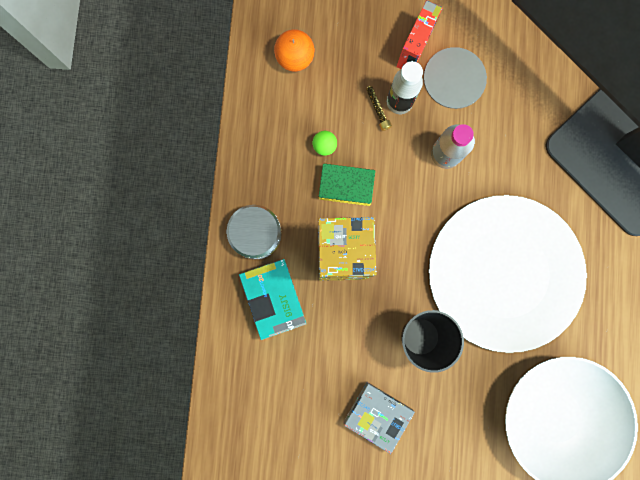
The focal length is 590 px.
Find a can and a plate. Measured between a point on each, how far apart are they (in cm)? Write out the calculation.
Can: pixel (254, 231), depth ≈ 92.2 cm
Plate: pixel (508, 273), depth ≈ 94.8 cm
Difference across the image ≈ 41.3 cm
Depth difference = 94.8 − 92.2 = 2.6 cm
Distance = √(difference across the image² + depth difference²) = √(41.3² + 2.6²) = 41.4 cm
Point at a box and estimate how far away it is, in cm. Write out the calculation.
Position in the image: (272, 299)
Edge pixels: (261, 267), (283, 331)
Size in the image = √((283 − 261)² + (331 − 267)²) = 68 px
Actual size ≈ 10.6 cm
Depth = focal length × actual size / size in the image = 590 × 10.6 / 68 = 92.0 cm
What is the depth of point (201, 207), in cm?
191.8
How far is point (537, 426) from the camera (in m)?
0.924
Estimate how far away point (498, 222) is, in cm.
95.3
